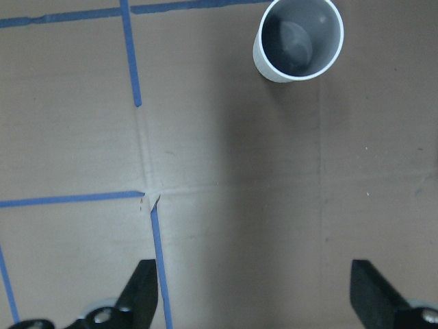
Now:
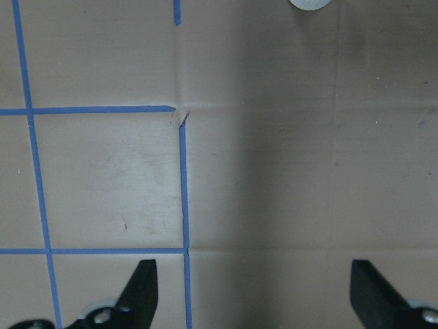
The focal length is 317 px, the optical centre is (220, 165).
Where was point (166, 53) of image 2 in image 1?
[130, 136]
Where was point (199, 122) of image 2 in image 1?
[172, 206]
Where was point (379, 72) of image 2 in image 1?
[367, 142]
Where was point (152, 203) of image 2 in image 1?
hidden
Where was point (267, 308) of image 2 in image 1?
out of view
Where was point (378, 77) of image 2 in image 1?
[366, 147]
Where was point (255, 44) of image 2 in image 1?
[227, 120]
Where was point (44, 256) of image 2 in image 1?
out of view
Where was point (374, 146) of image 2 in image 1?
[366, 219]
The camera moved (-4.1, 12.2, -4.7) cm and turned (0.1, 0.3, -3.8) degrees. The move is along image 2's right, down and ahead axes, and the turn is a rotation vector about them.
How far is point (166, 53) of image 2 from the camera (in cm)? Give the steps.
Same point in image 1: (130, 136)
Lens distortion: small
Without the rotation = (130, 136) rotated by (-0.1, -0.3, 3.8) degrees = (130, 131)
Shift in y = 131 - 53 = 78 px
Pixels from centre = 131 - 165 = -34 px
Depth = (focal length * move down - pixels from centre * move ahead) / shift = (317 * 12.2 - (-34) * (-4.7)) / 78 = (3867.4 - 159.8) / 78 = 3707.6 / 78 = 47.5 cm
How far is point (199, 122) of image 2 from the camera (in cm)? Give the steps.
Same point in image 1: (172, 206)
Lens distortion: small
Without the rotation = (172, 206) rotated by (-0.1, -0.3, 3.8) degrees = (168, 203)
Shift in y = 203 - 122 = 81 px
Pixels from centre = 203 - 165 = 38 px
Depth = (focal length * move down - pixels from centre * move ahead) / shift = (317 * 12.2 - 38 * (-4.7)) / 81 = (3867.4 - (-178.6)) / 81 = 4046 / 81 = 50.0 cm
